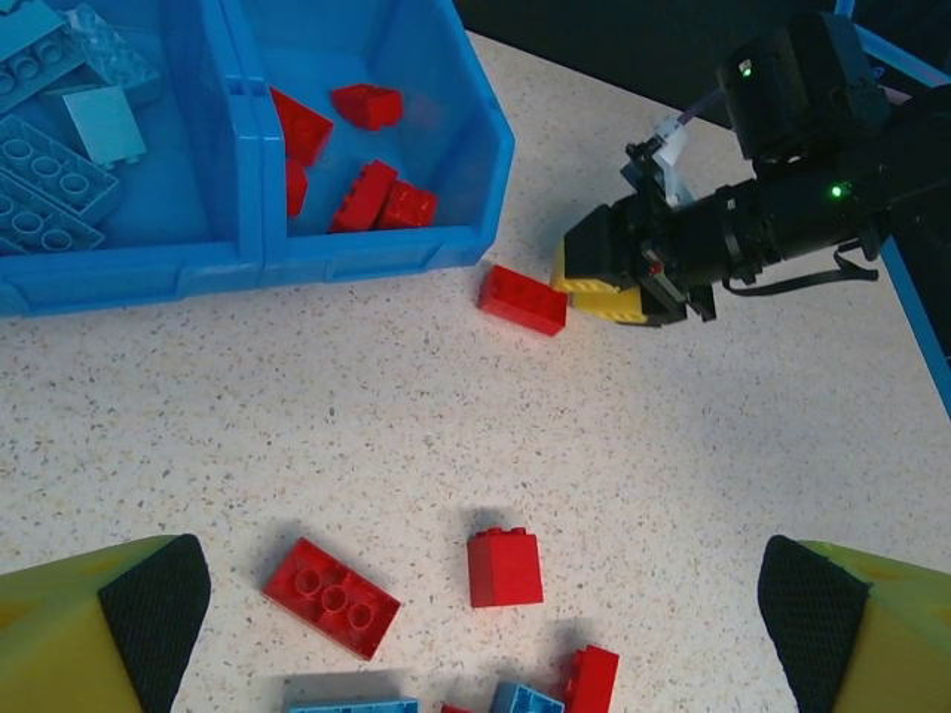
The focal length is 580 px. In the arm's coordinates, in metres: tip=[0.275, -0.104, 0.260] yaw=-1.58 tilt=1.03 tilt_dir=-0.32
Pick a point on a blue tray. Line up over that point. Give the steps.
Blue tray: at (372, 250)
Spot straight below the gripper: (264, 624)
Gap right in the image ~ 0.019 m
Gap up in the image ~ 0.203 m
Image right, in the arm's axes = (cos(yaw), sin(yaw)) = (cos(-1.58), sin(-1.58)) = (-0.009, -1.000)
Image up, in the arm's axes = (-sin(yaw), cos(yaw)) = (1.000, -0.009)
Move = gap right * image right + gap up * image up = 0.019 * (-0.009, -1.000) + 0.203 * (1.000, -0.009) = (0.203, -0.021) m
Goal = tip + move = (0.275, -0.104) + (0.203, -0.021) = (0.478, -0.125) m
Length of the move = sqrt(0.203**2 + (-0.021)**2) = 0.204 m
Lined up to begin with (within 0.02 m)? 0.204 >= 0.02, so no
